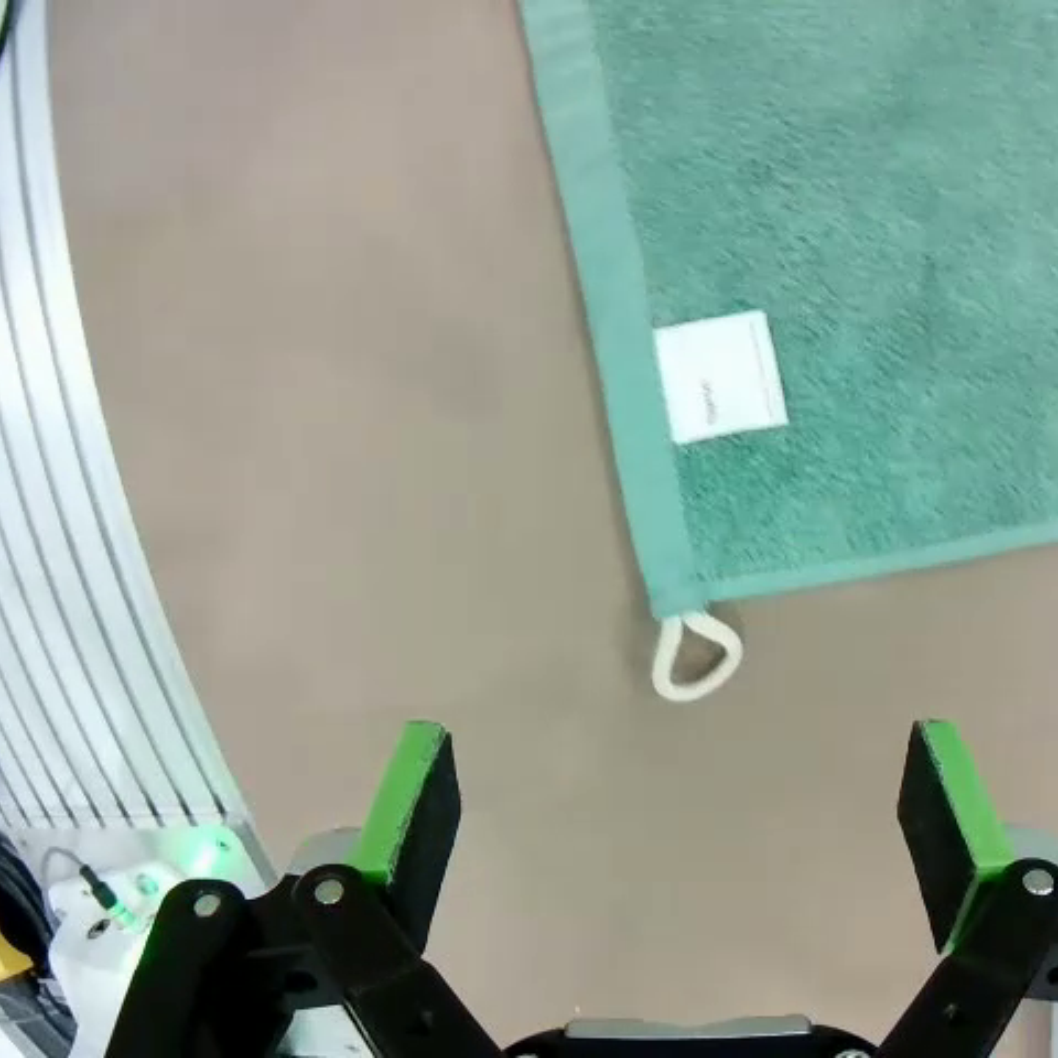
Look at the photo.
Q: How wide does the hand have to open to take the small white tag near (719, 373)? (in cm)
A: 3.2
Q: How far from the camera would you say the small white tag near (719, 373) is? (in cm)
A: 22.0
